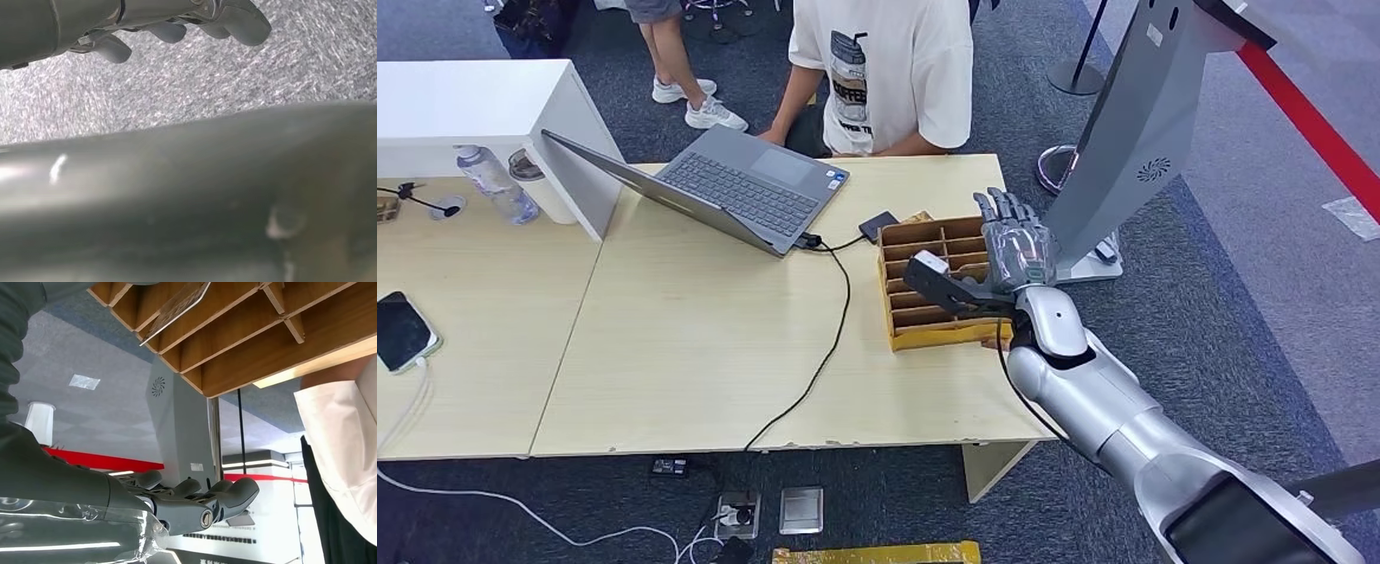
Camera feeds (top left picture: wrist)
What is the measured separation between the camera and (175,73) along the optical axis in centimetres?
85.4

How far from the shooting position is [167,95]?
0.861 meters

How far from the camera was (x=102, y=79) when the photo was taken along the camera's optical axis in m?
1.002

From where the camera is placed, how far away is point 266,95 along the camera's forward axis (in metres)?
0.722

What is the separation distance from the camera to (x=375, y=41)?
620 mm

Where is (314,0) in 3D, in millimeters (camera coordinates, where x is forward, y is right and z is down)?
(684, 240, -270)

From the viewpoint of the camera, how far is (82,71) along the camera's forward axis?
3.458ft

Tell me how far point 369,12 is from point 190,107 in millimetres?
395

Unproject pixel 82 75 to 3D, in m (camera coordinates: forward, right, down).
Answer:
(1.052, -0.322, -0.201)

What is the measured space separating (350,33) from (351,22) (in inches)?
0.84

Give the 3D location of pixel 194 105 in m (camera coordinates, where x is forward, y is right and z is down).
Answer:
(0.817, 0.012, -0.082)

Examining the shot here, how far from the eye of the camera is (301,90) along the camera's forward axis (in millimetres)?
683

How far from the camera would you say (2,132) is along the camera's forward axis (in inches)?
50.56

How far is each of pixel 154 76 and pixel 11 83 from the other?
697 mm

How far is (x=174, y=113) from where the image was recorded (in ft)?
2.770
